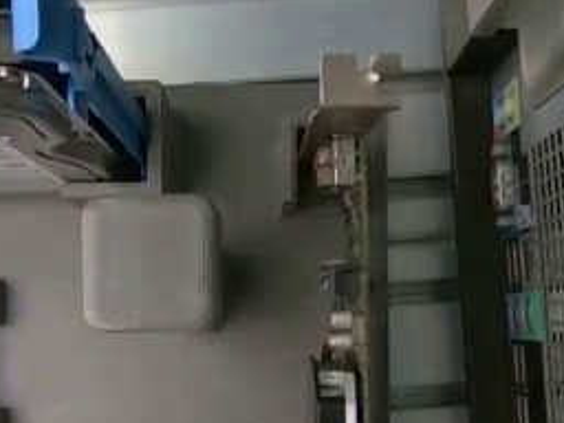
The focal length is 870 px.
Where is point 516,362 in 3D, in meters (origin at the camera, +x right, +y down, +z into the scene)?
(0.084, 0.054, 0.303)

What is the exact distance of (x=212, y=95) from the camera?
0.333 meters

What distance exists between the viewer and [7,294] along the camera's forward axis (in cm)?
32.3

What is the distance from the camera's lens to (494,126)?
1.033 feet

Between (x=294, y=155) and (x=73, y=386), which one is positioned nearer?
(x=294, y=155)

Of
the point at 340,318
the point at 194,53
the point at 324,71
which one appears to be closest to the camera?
the point at 324,71

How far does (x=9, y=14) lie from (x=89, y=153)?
78mm

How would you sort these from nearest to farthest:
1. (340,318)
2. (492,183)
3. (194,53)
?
(340,318) → (492,183) → (194,53)

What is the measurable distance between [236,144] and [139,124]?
54 mm

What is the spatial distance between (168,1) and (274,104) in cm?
5.7

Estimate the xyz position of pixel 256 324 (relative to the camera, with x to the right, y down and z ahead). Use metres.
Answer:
(-0.009, 0.043, 0.322)

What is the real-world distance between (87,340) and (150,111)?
90 millimetres

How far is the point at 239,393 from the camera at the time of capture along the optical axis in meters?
0.319

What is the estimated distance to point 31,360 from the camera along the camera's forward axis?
0.320m

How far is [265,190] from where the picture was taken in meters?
0.329

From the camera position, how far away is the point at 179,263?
0.184 meters

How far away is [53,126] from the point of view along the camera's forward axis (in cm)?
21.5

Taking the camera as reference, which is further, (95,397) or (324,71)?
(95,397)

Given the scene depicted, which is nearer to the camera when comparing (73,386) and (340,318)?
(340,318)

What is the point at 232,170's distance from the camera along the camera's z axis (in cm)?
33.0

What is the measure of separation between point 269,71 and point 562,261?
14.1cm

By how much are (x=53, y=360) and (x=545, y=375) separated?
176 mm

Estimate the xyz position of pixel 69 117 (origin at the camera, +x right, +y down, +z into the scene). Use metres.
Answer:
(-0.051, -0.022, 0.213)
